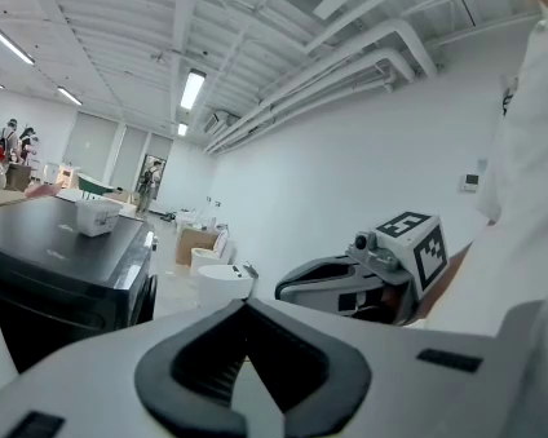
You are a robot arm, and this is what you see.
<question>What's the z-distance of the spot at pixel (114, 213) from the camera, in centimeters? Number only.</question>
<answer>49.3</answer>
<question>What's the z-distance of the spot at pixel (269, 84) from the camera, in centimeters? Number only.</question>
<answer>214.1</answer>
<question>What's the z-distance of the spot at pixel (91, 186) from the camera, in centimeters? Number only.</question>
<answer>330.3</answer>
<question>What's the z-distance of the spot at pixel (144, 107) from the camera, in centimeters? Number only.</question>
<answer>340.7</answer>
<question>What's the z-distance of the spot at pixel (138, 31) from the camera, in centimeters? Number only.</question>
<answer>126.0</answer>
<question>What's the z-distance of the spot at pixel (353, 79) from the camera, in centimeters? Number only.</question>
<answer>141.6</answer>
